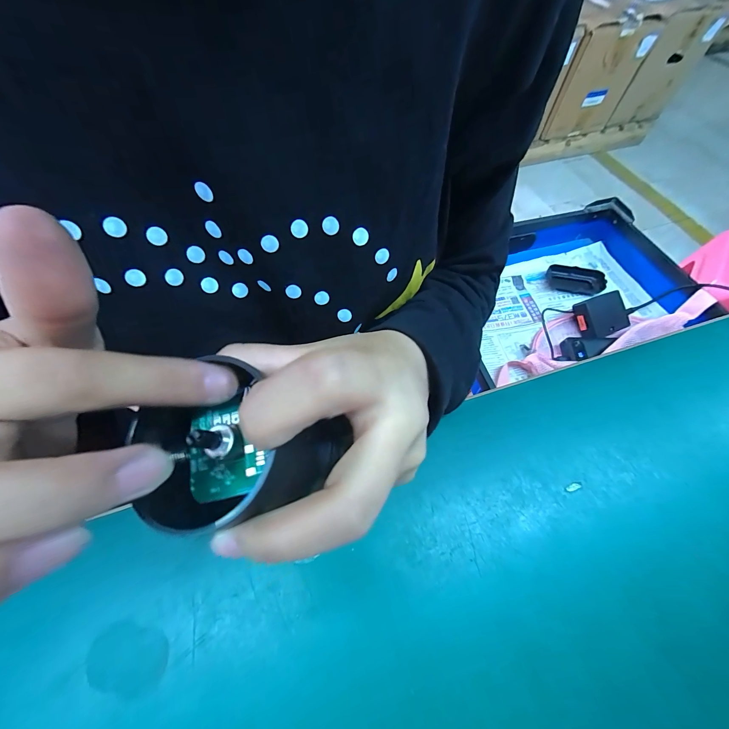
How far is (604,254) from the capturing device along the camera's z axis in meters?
0.667

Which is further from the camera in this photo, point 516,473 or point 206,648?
point 516,473

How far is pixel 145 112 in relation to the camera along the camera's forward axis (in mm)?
127

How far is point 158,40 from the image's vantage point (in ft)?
0.373

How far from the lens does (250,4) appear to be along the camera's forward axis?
0.363 ft

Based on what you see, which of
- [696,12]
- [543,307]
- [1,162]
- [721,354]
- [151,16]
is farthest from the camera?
[696,12]

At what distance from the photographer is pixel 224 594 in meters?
0.189

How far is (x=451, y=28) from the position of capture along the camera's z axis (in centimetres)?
12.0

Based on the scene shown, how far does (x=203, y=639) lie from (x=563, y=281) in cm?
75.8

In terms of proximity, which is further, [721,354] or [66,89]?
[721,354]

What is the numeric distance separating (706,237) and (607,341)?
144.0 cm

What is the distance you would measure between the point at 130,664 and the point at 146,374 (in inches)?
7.62

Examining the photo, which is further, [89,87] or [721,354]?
[721,354]

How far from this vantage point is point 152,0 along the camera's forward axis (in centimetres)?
10.7

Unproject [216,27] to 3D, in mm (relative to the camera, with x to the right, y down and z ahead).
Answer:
(-53, -121, 112)

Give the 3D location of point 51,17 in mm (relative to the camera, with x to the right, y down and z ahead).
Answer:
(-108, -120, 108)

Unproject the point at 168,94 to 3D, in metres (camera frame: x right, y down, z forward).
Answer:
(-0.078, -0.107, 0.124)

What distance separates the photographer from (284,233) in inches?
6.07

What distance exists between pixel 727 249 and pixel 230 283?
110.8 cm

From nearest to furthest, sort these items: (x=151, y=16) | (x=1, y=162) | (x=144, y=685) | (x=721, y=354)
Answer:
(x=151, y=16)
(x=1, y=162)
(x=144, y=685)
(x=721, y=354)

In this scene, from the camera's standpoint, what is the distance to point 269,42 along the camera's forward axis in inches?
4.62

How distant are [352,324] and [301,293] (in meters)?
0.036

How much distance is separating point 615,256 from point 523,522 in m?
0.706
